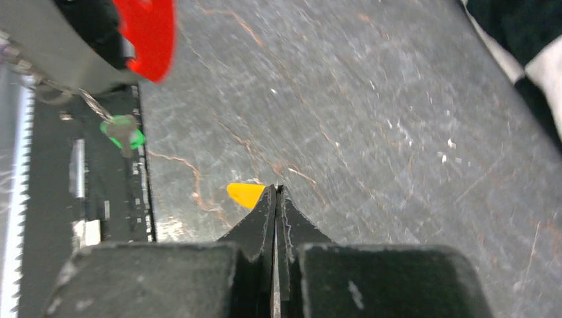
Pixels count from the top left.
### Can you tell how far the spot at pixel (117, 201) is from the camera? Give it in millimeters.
291 mm from the camera.

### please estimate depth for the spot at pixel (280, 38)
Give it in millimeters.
About 404 mm from the camera.

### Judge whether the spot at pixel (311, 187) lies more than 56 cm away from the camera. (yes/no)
no

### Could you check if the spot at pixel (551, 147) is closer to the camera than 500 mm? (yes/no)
yes

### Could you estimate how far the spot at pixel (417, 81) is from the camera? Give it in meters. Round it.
Approximately 0.39 m.

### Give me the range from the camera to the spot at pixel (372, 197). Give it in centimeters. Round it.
Estimated at 31 cm.

